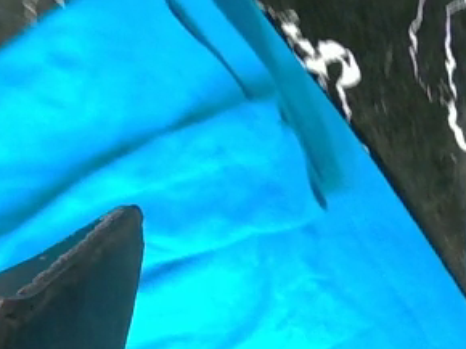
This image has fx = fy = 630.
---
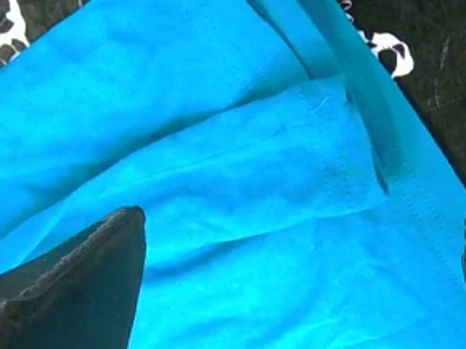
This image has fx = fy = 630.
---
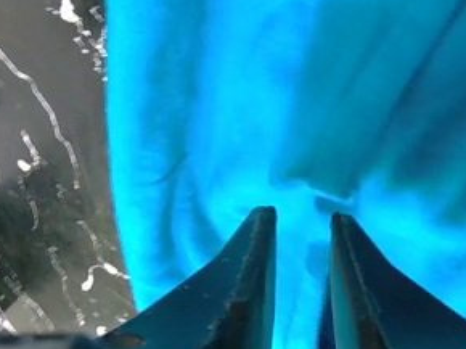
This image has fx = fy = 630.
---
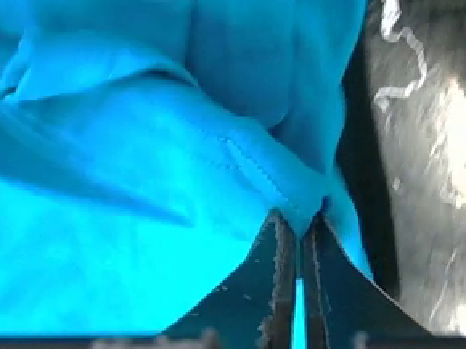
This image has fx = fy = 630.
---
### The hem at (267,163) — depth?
149 millimeters

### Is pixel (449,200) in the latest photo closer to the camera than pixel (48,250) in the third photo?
yes

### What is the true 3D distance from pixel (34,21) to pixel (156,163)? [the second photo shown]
69 millimeters

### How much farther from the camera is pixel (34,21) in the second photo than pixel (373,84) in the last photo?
31 millimeters

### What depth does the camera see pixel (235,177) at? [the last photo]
166 millimeters

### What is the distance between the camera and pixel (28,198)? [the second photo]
254 millimeters

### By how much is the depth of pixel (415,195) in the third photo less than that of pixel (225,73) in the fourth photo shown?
55 millimeters

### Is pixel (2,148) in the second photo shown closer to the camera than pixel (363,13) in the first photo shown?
no

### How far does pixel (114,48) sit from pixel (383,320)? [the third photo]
100 millimeters

